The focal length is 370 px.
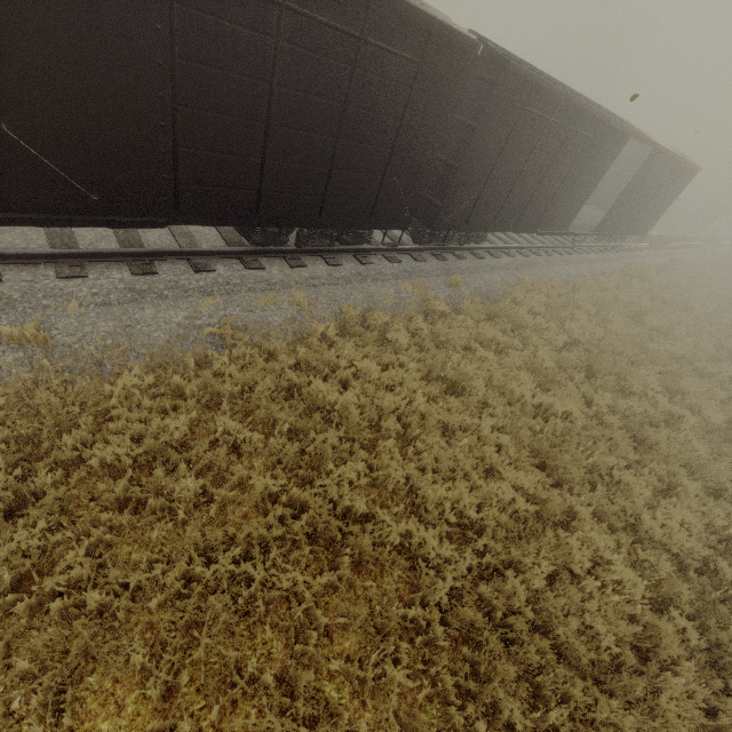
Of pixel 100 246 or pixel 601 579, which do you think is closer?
pixel 601 579

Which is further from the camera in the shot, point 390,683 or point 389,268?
point 389,268

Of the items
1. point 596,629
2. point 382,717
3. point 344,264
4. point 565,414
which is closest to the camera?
point 382,717

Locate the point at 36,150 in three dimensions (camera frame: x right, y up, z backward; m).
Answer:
(-3.95, 2.58, -4.38)

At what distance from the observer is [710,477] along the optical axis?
778 cm

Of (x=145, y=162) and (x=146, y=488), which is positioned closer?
(x=146, y=488)

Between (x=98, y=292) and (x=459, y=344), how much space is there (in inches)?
286

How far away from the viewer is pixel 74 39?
3.97 meters

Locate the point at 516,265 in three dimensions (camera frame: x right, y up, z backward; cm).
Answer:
(563, 375, -1370)

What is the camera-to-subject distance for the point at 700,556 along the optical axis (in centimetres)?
626

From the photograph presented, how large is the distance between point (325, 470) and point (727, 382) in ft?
47.2

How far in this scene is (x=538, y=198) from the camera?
1162 centimetres

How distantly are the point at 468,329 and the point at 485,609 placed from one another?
20.8ft

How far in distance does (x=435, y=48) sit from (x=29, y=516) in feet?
28.8

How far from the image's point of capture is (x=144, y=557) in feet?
12.7

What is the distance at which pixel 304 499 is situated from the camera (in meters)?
4.85

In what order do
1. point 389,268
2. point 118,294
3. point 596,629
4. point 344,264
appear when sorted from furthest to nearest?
1. point 389,268
2. point 344,264
3. point 118,294
4. point 596,629

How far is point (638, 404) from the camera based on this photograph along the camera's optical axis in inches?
366

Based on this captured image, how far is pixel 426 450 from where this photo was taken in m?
6.23

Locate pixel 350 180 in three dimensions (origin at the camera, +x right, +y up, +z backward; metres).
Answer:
(-0.30, 3.66, -7.20)

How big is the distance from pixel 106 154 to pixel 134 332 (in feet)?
7.98
